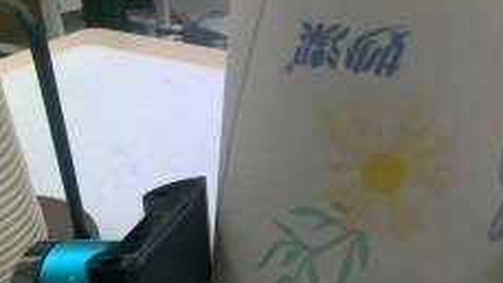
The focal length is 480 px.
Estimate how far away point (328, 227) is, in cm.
7.9
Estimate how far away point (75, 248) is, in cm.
8.6
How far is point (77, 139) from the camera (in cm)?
36.0
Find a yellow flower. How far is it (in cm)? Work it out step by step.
Location: (389, 167)
Edge pixels: (330, 170), (451, 170)
Size in pixels = 451 - 330 = 121 px
Actual size ~ 1.9 cm
Distance = focal length * actual size / size in pixels = 480 * 1.9 / 121 = 7.5 cm
